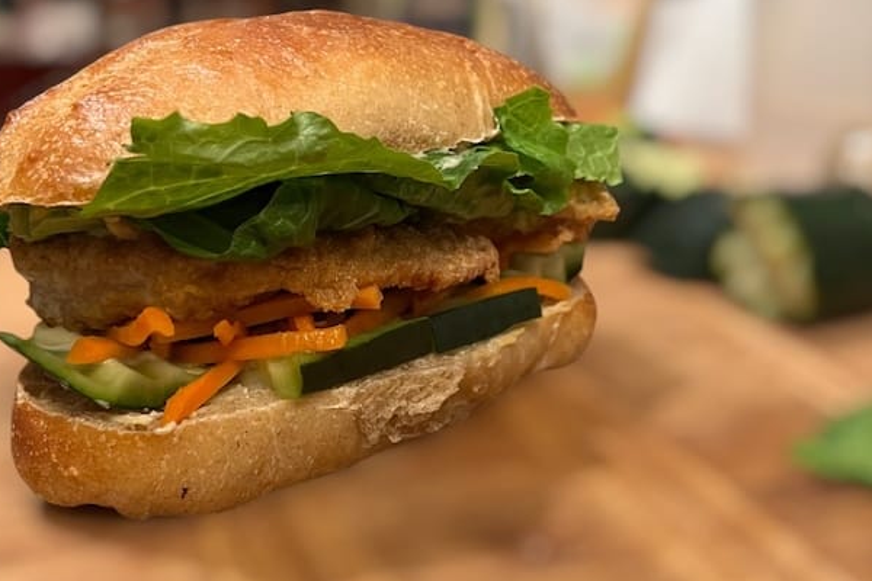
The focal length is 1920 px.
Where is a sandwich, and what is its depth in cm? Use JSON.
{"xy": [282, 250], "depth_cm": 45.4}
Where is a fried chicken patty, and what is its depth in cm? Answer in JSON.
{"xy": [221, 286], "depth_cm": 44.8}
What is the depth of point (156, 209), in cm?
44.1
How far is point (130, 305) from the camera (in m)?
0.448
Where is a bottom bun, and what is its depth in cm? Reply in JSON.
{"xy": [269, 424], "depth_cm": 43.5}
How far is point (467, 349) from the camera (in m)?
0.459
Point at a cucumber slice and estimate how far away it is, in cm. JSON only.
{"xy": [401, 343], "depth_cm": 45.7}
